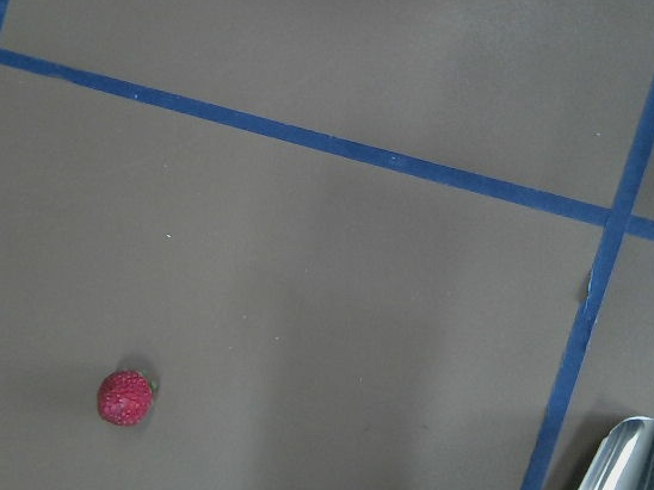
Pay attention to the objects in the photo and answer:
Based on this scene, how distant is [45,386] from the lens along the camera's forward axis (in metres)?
0.347

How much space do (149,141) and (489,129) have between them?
7.88 inches

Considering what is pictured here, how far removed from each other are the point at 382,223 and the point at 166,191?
13.2cm

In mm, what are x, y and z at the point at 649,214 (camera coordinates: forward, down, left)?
(285, -16, -167)

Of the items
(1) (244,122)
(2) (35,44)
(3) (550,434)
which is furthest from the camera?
(2) (35,44)

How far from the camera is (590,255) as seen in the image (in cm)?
29.0

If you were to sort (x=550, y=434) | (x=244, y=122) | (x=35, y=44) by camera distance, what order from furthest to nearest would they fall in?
1. (x=35, y=44)
2. (x=244, y=122)
3. (x=550, y=434)

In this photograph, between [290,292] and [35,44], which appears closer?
[290,292]

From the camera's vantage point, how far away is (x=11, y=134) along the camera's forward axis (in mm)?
355

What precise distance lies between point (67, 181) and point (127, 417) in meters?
0.151

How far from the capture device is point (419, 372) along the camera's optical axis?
30.5cm

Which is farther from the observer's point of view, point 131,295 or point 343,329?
point 131,295

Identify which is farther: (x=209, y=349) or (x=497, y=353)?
(x=209, y=349)

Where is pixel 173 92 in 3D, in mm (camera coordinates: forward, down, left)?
(335, -93, 93)

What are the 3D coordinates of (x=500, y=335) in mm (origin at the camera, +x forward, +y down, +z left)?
(298, 49, -94)

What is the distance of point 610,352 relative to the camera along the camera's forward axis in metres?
0.288

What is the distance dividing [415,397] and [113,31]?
285 millimetres

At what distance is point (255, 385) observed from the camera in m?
0.322

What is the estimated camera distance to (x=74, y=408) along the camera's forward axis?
1.126 ft

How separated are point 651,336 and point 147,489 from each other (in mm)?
298

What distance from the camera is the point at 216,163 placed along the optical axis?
12.96 inches

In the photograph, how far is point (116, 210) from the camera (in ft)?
1.117
